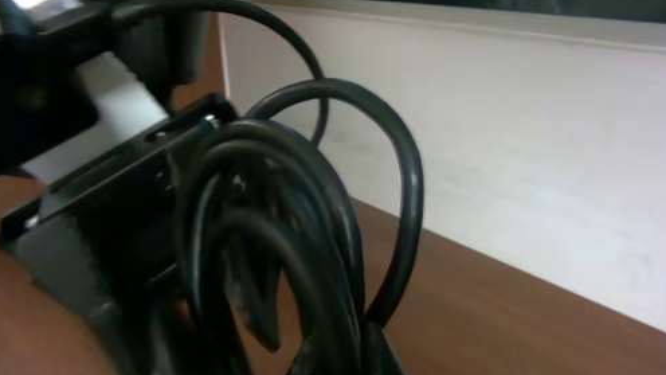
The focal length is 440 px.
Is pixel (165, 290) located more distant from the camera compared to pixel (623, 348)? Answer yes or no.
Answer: no
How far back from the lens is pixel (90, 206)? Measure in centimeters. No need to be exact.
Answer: It's roughly 16 cm from the lens.
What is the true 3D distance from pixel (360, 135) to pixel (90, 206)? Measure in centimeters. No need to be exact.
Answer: ~72 cm
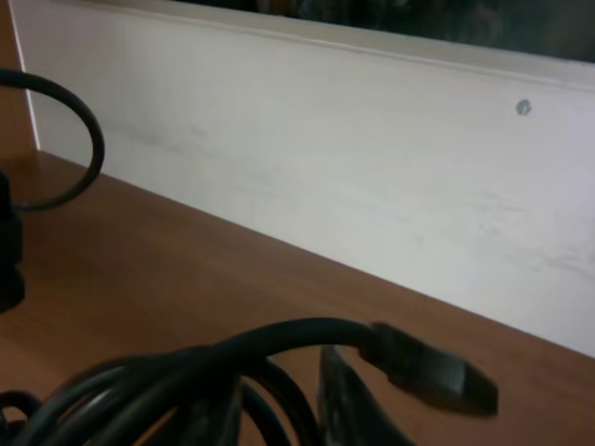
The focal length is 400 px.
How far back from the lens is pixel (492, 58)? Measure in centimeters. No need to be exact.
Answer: It's roughly 53 cm from the lens.
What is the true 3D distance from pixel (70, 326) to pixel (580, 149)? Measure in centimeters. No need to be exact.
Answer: ~72 cm
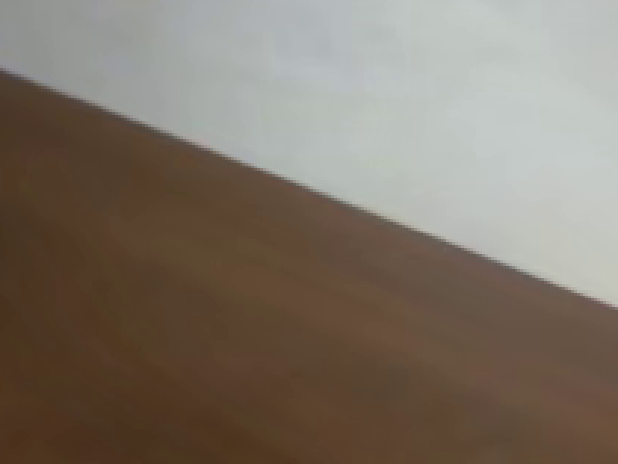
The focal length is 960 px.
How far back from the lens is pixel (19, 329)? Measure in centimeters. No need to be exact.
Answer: It's roughly 64 cm from the lens.
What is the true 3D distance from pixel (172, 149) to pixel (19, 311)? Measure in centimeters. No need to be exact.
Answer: ~24 cm
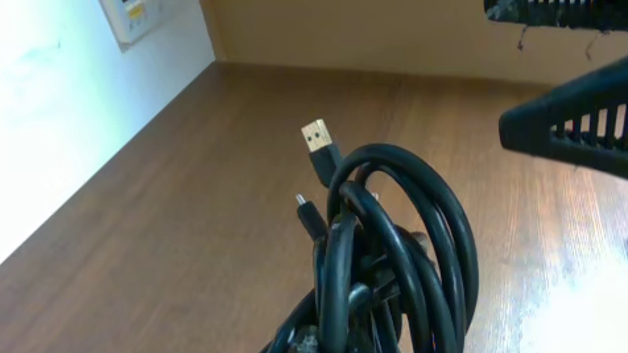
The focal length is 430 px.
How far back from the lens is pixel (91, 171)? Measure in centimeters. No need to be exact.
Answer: It's roughly 68 cm from the lens.
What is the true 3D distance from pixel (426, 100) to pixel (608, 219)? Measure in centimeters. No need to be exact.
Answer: ~35 cm
